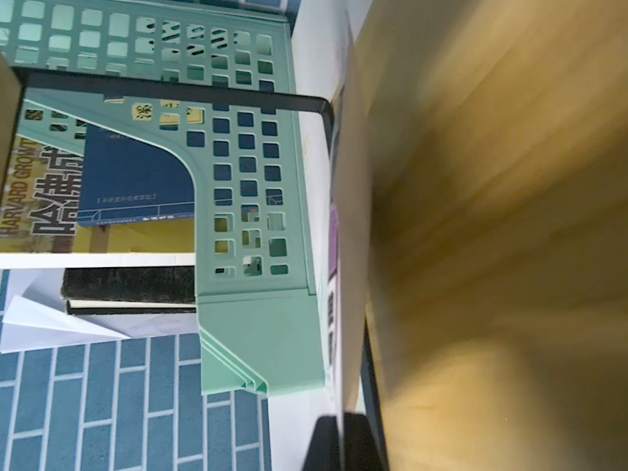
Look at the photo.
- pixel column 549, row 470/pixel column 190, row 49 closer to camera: pixel column 549, row 470
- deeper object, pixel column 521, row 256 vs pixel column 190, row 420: pixel column 190, row 420
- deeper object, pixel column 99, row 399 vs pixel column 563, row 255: pixel column 99, row 399
